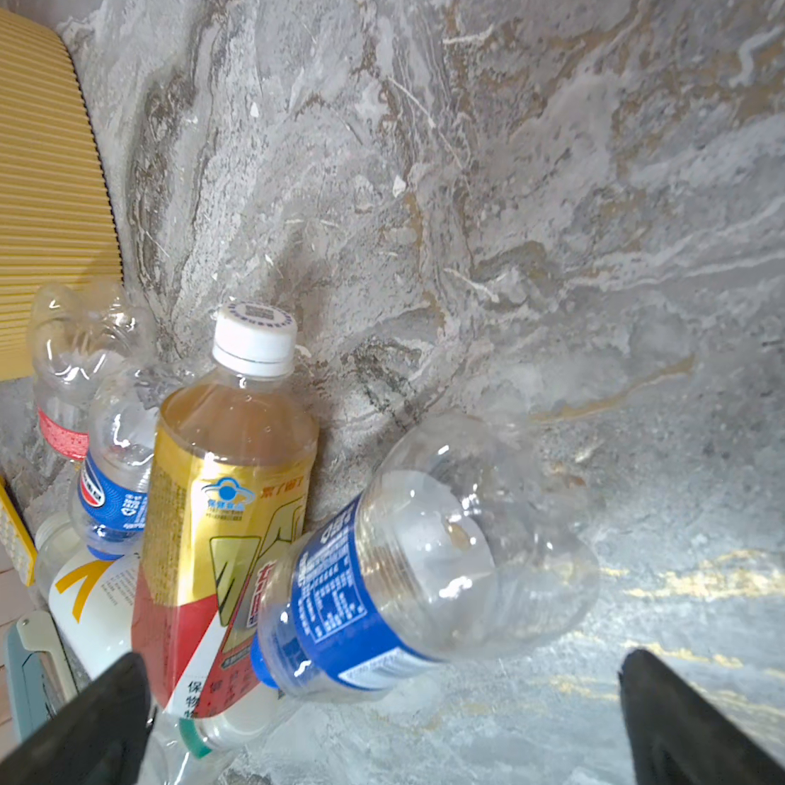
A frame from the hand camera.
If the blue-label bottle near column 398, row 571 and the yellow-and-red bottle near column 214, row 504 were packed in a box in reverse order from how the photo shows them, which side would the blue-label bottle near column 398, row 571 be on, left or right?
left
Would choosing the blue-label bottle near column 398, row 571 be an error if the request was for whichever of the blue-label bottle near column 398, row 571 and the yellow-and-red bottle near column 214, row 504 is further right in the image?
no
